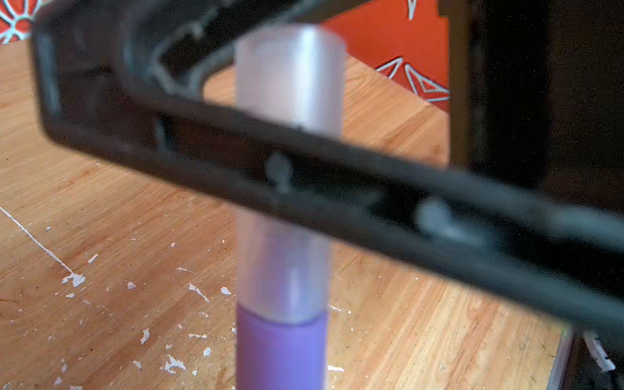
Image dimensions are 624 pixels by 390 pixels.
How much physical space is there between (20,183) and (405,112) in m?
0.508

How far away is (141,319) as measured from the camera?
25.3cm

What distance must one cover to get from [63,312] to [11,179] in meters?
0.154

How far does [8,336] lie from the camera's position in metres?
0.218

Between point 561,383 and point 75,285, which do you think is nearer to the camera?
point 75,285

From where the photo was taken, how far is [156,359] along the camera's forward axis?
0.238m

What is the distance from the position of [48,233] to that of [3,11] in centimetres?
36.4

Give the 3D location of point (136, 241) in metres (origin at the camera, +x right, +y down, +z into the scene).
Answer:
(-0.164, 0.040, 0.294)

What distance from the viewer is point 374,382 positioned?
275 millimetres

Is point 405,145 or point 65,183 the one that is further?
point 405,145

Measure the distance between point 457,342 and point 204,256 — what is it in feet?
0.796

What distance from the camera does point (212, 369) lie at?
9.66 inches

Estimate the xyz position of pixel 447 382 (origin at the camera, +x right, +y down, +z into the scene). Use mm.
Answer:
(112, 148, 293)

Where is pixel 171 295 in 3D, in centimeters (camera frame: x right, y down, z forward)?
(-12.1, 8.0, 27.2)

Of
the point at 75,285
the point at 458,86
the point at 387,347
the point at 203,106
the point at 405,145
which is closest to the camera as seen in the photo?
the point at 203,106

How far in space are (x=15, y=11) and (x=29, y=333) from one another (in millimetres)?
453

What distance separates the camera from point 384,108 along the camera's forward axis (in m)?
0.549

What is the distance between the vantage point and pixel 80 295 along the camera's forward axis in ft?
0.822

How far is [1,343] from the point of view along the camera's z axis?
0.700 feet

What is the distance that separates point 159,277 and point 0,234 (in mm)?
145

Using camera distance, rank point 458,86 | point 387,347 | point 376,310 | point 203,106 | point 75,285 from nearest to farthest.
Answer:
point 203,106
point 458,86
point 75,285
point 387,347
point 376,310

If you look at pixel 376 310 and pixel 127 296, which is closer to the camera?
pixel 127 296

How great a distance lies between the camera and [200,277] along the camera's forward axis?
0.950 feet
